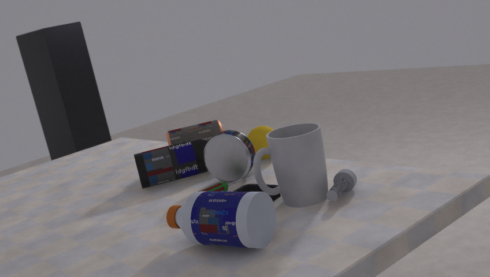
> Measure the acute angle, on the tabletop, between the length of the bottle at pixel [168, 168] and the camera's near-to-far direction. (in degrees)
about 79 degrees
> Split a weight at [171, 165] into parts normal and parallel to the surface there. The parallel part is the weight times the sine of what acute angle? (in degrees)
about 84 degrees
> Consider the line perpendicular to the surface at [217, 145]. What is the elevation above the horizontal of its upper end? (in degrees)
about 0 degrees
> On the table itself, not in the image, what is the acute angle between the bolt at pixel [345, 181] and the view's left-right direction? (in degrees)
about 63 degrees
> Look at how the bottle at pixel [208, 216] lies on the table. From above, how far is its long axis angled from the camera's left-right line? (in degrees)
about 32 degrees
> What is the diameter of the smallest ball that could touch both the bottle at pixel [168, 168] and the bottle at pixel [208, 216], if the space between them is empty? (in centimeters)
about 26 cm
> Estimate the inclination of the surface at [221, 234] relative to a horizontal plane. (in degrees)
about 81 degrees
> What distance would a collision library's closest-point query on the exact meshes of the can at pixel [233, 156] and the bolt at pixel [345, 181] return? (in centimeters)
about 17 cm
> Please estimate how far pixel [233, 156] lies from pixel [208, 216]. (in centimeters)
about 28 cm
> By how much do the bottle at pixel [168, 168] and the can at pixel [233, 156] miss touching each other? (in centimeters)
about 3 cm
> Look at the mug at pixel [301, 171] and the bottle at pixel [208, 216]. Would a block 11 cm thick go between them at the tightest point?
nope
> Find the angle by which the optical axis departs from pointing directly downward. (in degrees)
about 77 degrees
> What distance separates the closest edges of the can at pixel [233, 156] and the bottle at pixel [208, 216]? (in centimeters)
about 20 cm
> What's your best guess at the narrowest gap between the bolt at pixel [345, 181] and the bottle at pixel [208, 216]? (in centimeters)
about 9 cm
